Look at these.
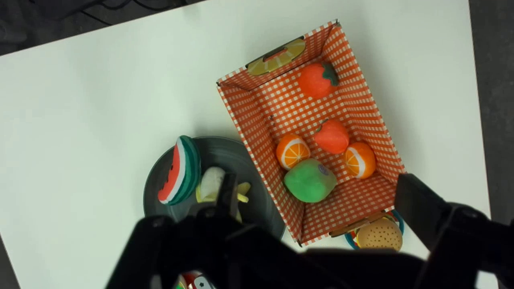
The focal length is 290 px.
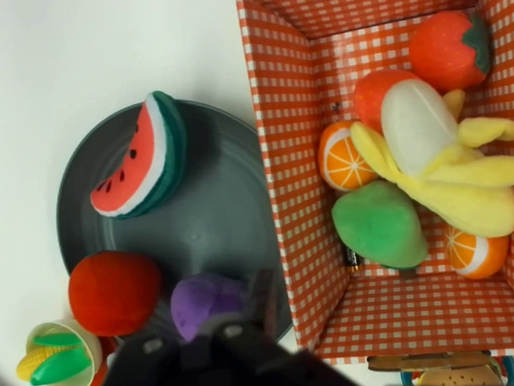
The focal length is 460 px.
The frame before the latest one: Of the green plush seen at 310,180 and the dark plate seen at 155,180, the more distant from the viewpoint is the dark plate.
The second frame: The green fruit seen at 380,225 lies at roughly 33 centimetres from the camera.
